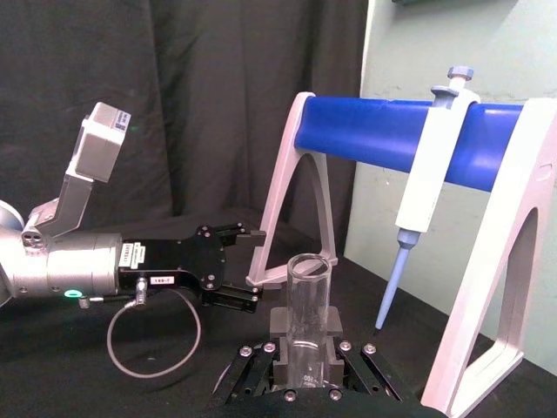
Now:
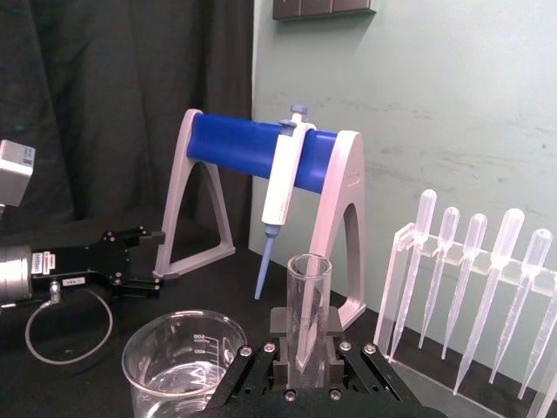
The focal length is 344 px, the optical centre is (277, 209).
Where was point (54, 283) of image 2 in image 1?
[141, 280]
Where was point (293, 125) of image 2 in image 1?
[454, 94]
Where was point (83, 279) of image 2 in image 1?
[172, 279]
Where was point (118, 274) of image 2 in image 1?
[211, 277]
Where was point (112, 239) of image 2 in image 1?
[207, 235]
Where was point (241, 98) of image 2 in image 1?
[348, 94]
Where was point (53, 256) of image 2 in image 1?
[143, 248]
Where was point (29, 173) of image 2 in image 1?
[120, 142]
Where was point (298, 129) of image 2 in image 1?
[460, 99]
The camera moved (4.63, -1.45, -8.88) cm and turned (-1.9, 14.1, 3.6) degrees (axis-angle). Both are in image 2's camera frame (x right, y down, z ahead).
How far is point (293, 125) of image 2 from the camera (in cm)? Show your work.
Match in image 1: (454, 94)
Lens distortion: small
Corrected for the turn = (454, 94) rotated by (1.9, -14.1, -3.6) degrees = (352, 84)
Parallax in x = 352 - 293 = 59 px
Pixels from centre = 352 - 277 = 75 px
Depth = (focal length * move right - pixels from centre * move ahead) / parallax = (344 * 4.63 - 75 * (-8.88)) / 59 = (1592.72 - (-666)) / 59 = 2258.72 / 59 = 38.3 cm
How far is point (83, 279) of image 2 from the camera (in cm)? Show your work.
Match in image 1: (172, 279)
Lens distortion: small
Corrected for the turn = (172, 279) rotated by (1.9, -14.1, -3.6) degrees = (76, 284)
Parallax in x = 76 - 83 = -7 px, too small to triangulate
Depth ≈ 38.4 cm
